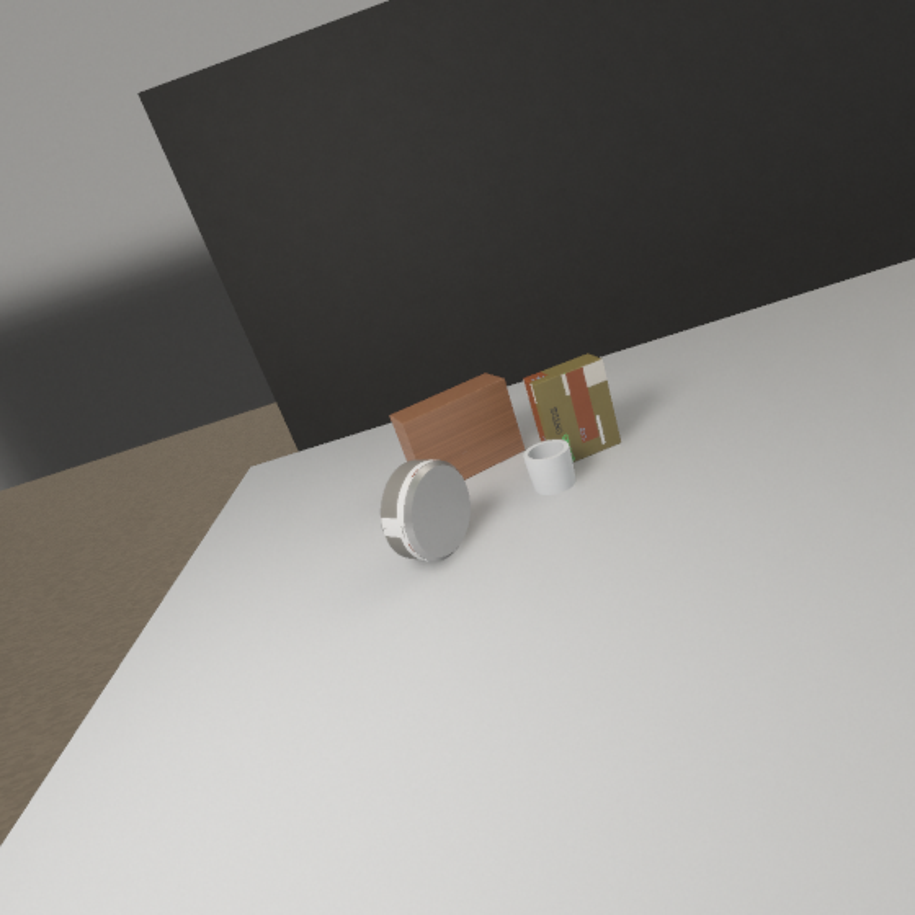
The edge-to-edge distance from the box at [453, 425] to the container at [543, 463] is 7 cm.
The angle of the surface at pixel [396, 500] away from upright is 43°.
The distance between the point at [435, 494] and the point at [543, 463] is 11 cm.
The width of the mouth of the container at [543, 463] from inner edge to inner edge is 3 cm.
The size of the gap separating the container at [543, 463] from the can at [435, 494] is 6 cm.
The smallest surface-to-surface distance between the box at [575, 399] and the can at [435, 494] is 11 cm.
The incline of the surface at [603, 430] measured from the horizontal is 90°.
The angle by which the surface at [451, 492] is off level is 90°.
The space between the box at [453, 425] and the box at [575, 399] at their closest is 4 cm.
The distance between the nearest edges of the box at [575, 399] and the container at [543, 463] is 1 cm.
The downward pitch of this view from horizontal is 22°.
